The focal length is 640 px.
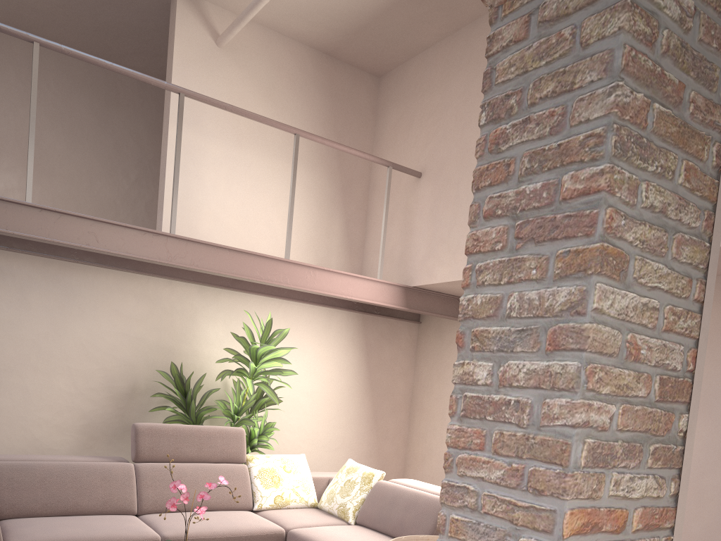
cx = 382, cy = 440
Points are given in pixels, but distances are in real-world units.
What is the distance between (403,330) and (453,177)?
1.68 meters

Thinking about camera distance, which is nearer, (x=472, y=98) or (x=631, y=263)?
(x=631, y=263)

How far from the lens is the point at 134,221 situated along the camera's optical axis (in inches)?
259

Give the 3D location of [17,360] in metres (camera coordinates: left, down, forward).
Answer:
(2.59, -0.57, 4.54)

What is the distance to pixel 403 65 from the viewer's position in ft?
18.9

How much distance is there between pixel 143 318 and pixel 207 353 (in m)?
0.57

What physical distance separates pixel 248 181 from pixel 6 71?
2561mm

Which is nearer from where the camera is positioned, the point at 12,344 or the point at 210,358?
the point at 12,344

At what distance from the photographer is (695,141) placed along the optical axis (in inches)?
55.7

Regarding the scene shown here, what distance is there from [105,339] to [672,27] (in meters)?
4.44

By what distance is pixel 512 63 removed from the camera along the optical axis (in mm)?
1473

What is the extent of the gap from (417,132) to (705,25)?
179 inches

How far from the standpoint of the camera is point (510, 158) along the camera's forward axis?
1470 millimetres

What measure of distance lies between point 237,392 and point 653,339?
3738mm

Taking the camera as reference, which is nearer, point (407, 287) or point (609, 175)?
point (609, 175)

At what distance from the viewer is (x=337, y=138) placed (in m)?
5.89

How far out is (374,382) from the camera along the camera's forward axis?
20.8ft

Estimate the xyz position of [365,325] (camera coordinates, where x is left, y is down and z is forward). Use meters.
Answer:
(0.17, -1.12, 6.18)

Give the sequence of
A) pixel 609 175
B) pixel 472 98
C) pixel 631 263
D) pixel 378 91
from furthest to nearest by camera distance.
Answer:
1. pixel 378 91
2. pixel 472 98
3. pixel 631 263
4. pixel 609 175

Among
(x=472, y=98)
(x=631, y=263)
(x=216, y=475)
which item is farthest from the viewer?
(x=472, y=98)

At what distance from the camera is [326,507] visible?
181 inches

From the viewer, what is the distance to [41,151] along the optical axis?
6028mm

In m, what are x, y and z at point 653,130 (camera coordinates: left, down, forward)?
(-0.56, -0.65, 1.33)
